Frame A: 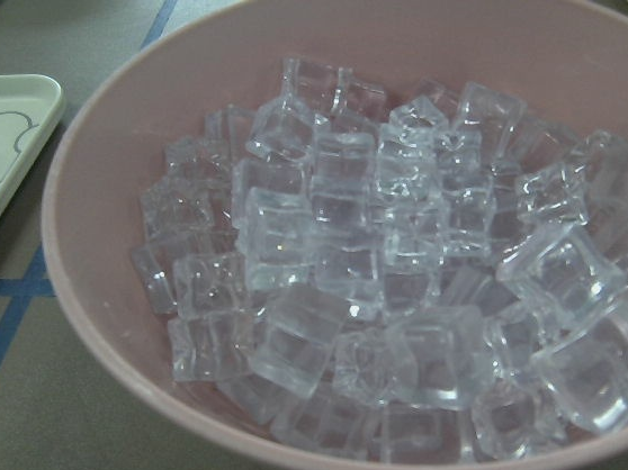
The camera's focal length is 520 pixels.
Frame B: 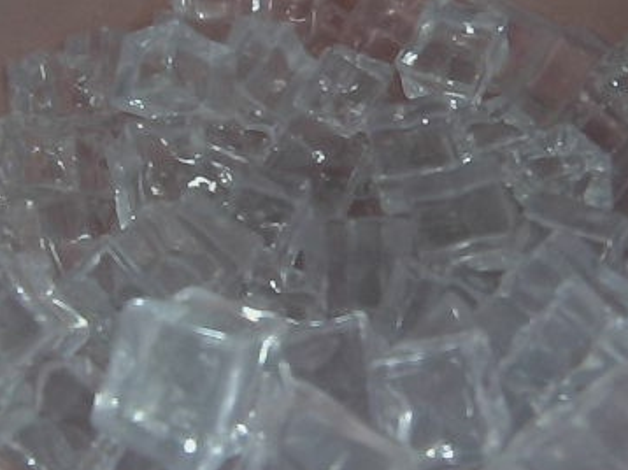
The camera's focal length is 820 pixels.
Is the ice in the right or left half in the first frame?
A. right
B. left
A
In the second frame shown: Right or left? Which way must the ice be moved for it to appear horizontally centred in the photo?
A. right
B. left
A
